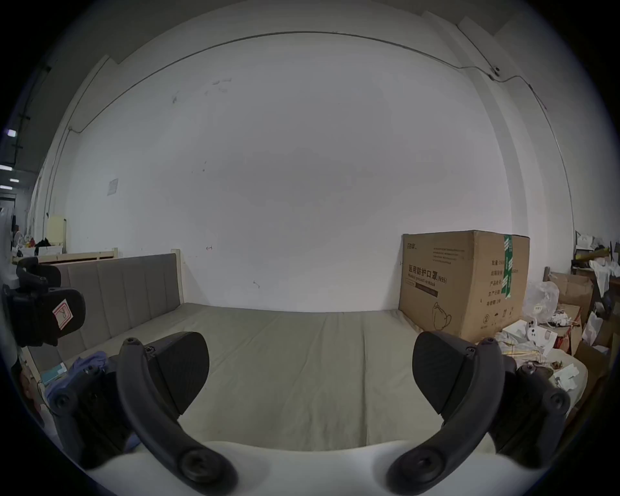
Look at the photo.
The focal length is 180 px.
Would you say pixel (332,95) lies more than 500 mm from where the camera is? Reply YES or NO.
YES
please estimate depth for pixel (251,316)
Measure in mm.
972 mm or so.
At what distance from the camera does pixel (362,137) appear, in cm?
105.1 cm, roughly.
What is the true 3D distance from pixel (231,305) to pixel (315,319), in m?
approx 0.563 m
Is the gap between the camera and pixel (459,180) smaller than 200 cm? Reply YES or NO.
YES
